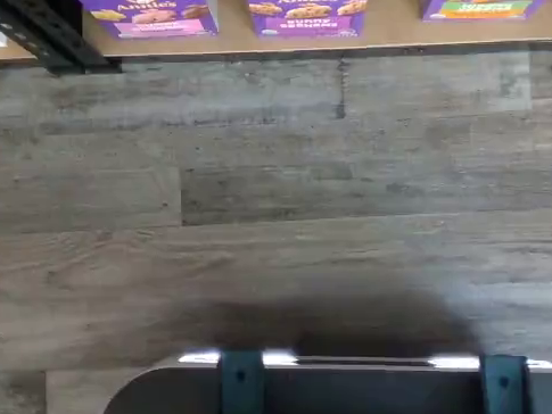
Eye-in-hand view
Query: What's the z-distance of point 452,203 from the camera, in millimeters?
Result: Estimated at 959 mm.
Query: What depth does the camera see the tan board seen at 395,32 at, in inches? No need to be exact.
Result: I'd say 36 in.
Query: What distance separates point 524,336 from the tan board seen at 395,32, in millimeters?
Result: About 448 mm.
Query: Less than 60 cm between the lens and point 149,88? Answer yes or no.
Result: No.
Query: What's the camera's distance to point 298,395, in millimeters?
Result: Roughly 628 mm from the viewpoint.
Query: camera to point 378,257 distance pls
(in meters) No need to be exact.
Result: Its depth is about 0.96 m.
